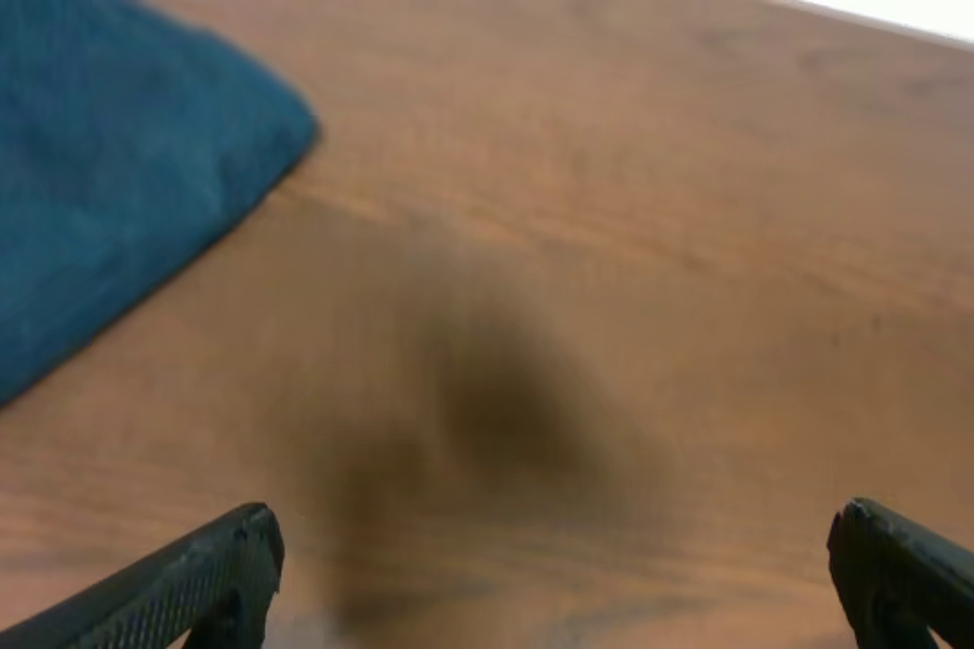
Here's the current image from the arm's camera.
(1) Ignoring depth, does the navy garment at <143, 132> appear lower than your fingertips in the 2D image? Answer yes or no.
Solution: No
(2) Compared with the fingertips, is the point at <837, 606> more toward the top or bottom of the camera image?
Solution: Bottom
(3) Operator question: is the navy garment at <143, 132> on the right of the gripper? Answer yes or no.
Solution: No
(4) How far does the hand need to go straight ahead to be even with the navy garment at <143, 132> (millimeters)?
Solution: 217mm
